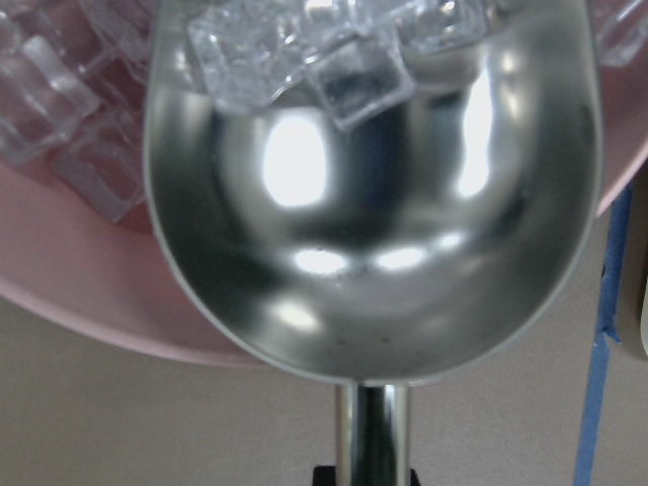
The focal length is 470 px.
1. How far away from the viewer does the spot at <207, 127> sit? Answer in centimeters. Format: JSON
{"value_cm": 11.1}
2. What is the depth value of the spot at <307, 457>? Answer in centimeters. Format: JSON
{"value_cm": 22.6}
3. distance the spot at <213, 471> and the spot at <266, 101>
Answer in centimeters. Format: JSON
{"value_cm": 18.2}
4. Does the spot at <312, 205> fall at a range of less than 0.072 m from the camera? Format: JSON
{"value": false}
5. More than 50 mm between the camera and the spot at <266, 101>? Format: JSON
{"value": true}
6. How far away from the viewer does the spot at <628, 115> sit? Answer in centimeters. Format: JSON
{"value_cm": 11.8}
